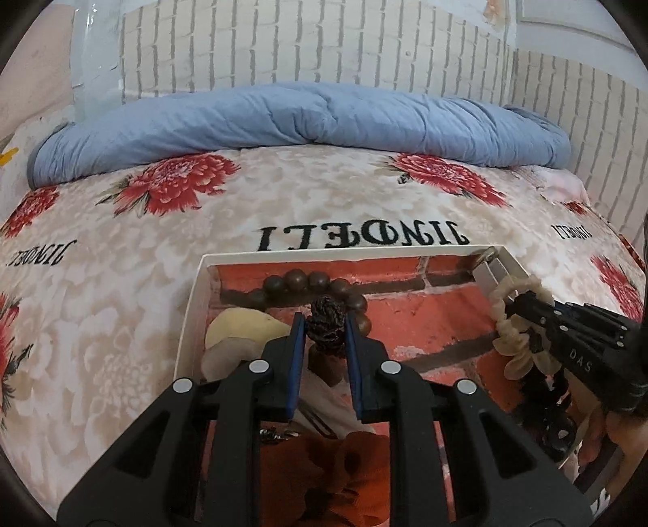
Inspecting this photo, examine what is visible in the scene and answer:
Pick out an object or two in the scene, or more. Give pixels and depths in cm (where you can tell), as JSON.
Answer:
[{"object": "rolled blue duvet", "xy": [304, 121], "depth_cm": 50.8}, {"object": "cream hair clip", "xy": [239, 328], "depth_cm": 11.8}, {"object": "dark braided hair tie", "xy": [327, 318]}, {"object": "brown bead bracelet", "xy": [307, 280]}, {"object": "white tray", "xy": [193, 295], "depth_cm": 16.2}, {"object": "white brick-pattern wall", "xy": [283, 44], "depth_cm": 66.8}]

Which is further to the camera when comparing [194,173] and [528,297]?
[194,173]

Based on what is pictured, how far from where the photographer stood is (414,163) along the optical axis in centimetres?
53.4

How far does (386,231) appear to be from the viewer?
29.8cm

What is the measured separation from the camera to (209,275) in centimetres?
19.9

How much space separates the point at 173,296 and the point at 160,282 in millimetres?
28

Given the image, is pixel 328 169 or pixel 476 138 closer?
pixel 328 169

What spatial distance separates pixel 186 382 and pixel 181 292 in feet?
0.536

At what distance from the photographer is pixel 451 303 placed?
0.717 ft

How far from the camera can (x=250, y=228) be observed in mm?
286

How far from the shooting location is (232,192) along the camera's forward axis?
1.176 ft

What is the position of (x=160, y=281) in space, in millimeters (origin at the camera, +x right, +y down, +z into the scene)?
(-161, 23, 208)

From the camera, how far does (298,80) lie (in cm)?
78.0

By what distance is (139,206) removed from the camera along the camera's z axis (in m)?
0.311

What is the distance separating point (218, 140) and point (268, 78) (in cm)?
48.7

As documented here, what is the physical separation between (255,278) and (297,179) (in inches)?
9.40

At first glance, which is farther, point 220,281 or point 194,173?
point 194,173

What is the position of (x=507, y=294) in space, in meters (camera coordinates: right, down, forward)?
(0.160, 0.031, 0.174)
